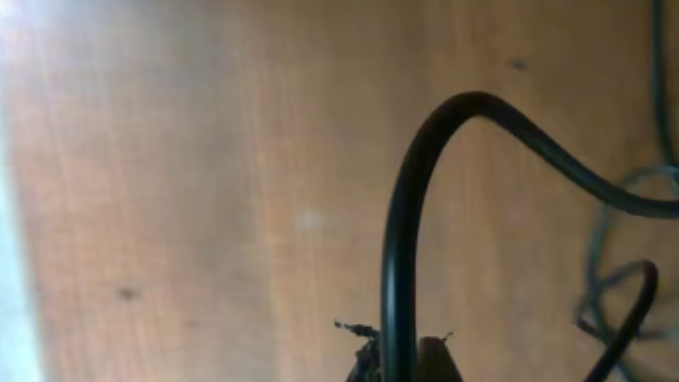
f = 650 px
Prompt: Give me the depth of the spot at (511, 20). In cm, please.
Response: Looks like 22.4 centimetres.

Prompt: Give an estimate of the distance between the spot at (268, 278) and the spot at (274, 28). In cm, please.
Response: I'd say 9.4 centimetres.

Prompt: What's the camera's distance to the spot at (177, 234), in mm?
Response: Close to 257 millimetres.

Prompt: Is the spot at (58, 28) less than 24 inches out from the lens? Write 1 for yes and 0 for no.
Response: 1

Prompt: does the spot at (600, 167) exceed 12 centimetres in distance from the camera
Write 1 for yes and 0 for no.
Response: 1

